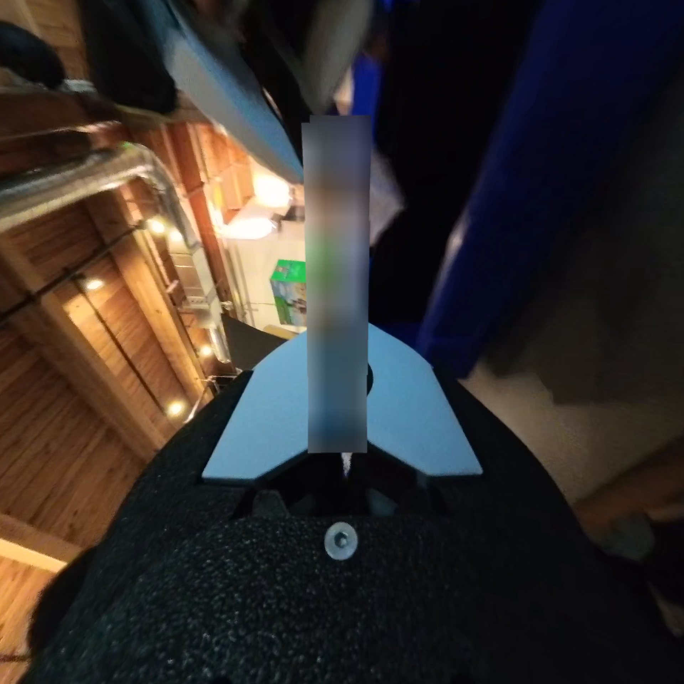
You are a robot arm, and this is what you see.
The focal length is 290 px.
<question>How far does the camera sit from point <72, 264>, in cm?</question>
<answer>Estimated at 278.8 cm.</answer>
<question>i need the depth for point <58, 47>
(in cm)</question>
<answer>The camera is 251.6 cm from point <58, 47>.</answer>
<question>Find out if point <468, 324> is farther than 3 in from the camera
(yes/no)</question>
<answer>Yes.</answer>
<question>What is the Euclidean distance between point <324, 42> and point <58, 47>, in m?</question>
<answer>My estimate is 4.231 m.</answer>
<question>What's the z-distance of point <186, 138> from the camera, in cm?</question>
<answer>It's 371.0 cm away.</answer>
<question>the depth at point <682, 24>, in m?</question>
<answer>About 0.075 m from the camera.</answer>
